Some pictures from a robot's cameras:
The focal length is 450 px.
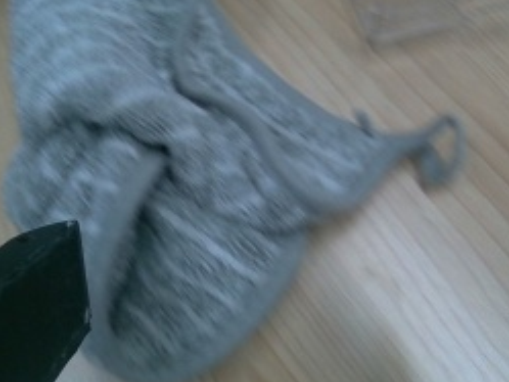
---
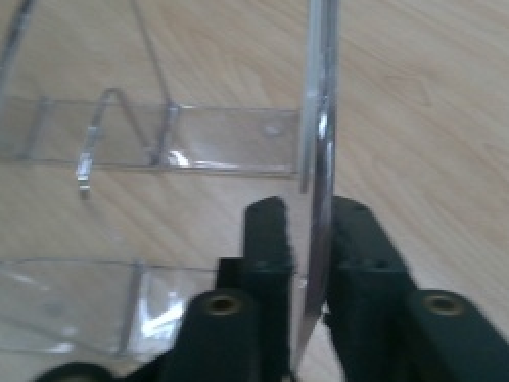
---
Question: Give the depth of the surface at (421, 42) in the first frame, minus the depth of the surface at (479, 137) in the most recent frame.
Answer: -1.6 inches

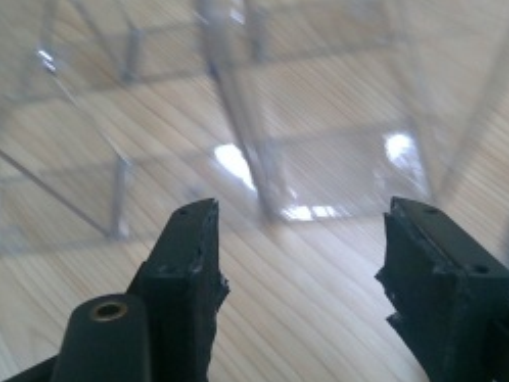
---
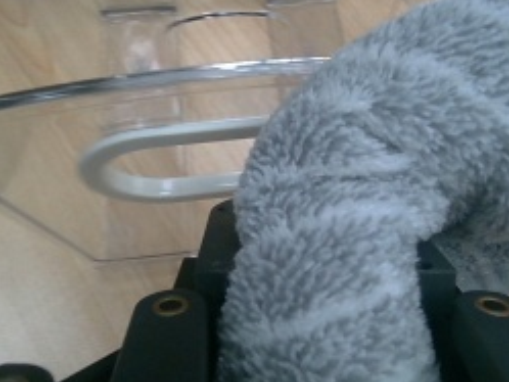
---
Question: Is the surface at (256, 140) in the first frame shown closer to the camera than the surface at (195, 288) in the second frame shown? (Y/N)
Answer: Y

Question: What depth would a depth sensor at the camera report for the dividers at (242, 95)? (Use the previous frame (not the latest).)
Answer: 9.9 inches

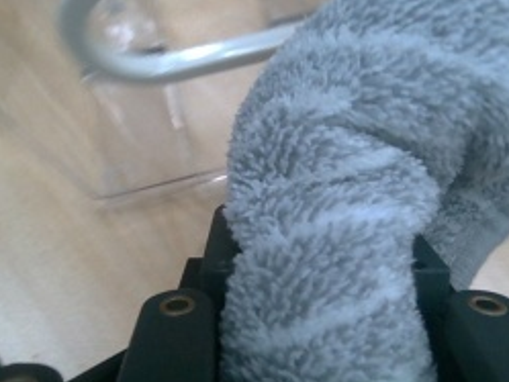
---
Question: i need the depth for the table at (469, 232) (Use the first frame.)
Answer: 6.5 inches

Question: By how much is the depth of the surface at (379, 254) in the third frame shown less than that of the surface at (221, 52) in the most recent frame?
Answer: 1.6 inches

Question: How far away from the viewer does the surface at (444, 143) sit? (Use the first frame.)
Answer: 7.2 inches

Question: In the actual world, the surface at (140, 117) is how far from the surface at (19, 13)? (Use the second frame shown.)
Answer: 4.9 inches

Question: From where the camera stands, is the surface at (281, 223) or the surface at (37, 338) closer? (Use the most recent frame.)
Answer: the surface at (281, 223)

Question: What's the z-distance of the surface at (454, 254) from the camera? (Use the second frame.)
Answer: 8.5 inches

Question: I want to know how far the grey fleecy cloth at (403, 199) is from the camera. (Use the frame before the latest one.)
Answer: 3.0 inches

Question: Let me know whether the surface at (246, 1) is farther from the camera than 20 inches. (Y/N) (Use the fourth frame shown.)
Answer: N

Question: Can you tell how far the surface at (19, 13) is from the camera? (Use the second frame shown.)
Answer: 11.9 inches

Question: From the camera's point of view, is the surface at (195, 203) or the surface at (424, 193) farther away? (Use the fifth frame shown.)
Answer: the surface at (195, 203)

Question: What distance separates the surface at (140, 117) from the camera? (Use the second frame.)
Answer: 10.4 inches

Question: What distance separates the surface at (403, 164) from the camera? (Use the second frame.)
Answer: 9.4 inches

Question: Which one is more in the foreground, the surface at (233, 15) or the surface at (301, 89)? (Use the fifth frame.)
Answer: the surface at (301, 89)

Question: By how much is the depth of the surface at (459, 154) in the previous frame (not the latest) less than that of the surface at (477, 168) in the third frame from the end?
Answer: 5.1 inches

